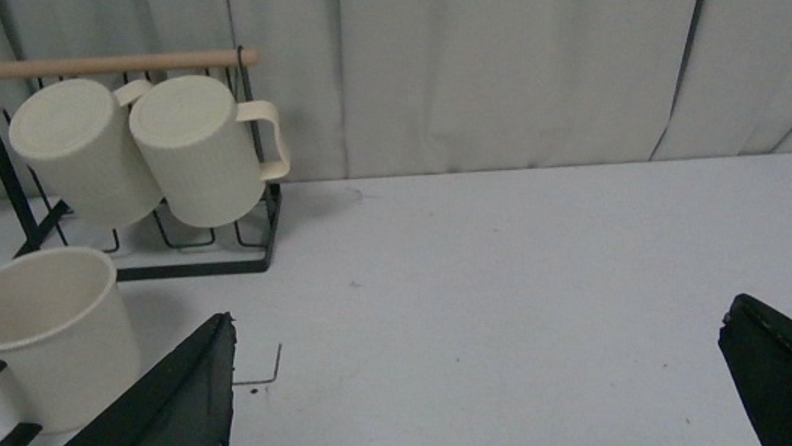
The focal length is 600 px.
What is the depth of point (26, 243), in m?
0.54
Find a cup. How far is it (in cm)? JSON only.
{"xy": [35, 351], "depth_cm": 33.1}
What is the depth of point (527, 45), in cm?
56.2
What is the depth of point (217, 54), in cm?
47.7
